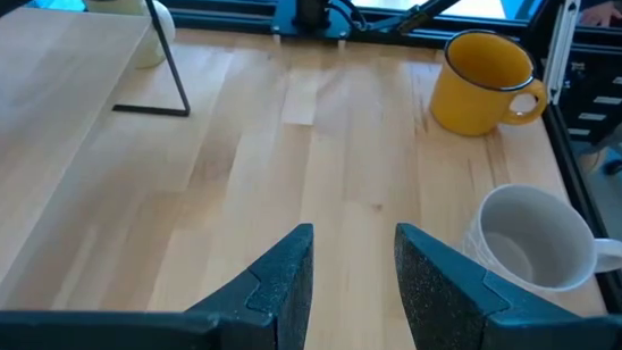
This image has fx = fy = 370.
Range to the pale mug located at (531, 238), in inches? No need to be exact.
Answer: 15 in
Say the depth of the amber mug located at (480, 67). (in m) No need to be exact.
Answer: 0.50 m
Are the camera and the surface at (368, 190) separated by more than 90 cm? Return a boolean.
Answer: false
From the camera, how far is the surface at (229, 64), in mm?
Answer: 581 mm
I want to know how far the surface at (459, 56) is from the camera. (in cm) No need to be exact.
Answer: 48 cm
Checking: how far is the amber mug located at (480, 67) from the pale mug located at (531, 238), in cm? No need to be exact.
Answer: 24 cm
